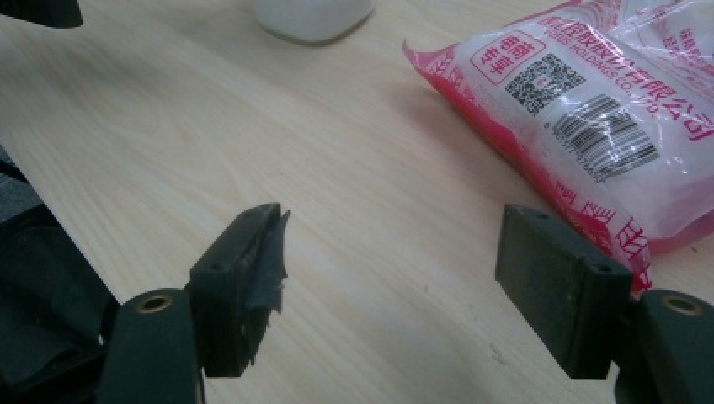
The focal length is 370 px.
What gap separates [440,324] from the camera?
0.444ft

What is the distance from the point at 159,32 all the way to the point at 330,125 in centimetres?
17.5

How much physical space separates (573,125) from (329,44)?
170mm

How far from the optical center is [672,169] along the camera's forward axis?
111 millimetres

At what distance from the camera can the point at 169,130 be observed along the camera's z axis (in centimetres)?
21.0

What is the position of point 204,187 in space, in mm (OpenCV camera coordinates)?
(-76, -8, 183)

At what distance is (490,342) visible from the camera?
0.130 m

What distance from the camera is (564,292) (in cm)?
7.0

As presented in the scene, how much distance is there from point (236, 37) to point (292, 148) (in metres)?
0.123

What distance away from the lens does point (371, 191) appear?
0.173 m

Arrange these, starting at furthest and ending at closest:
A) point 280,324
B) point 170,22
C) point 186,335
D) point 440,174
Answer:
point 170,22 > point 440,174 > point 280,324 > point 186,335

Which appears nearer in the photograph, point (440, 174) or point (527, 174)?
point (527, 174)

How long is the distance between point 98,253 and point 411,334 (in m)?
0.144

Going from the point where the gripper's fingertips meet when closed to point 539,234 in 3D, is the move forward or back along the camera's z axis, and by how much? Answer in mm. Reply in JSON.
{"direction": "back", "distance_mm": 36}

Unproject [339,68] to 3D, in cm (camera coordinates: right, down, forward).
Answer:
(-1.0, -8.5, 22.9)

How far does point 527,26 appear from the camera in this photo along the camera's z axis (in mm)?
161

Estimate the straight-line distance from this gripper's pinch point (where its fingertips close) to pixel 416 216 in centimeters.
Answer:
5.4

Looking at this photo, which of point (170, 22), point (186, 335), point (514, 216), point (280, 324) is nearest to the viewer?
point (186, 335)

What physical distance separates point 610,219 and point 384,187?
0.090 m

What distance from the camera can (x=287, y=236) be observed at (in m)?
0.163

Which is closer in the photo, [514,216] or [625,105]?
[514,216]

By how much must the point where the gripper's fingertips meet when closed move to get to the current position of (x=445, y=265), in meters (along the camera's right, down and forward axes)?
(0.028, 0.017, 0.036)

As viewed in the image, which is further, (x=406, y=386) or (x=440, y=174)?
(x=440, y=174)

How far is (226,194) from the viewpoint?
0.179 m

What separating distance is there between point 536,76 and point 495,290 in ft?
0.279

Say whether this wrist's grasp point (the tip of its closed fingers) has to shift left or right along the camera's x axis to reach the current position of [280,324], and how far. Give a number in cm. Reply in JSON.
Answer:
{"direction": "left", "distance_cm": 3.8}

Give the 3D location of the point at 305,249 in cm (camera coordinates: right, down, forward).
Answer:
(-2.2, 2.0, 15.8)
